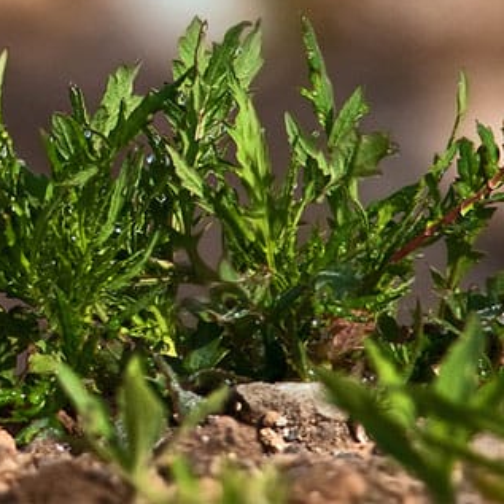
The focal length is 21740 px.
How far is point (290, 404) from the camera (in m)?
5.419
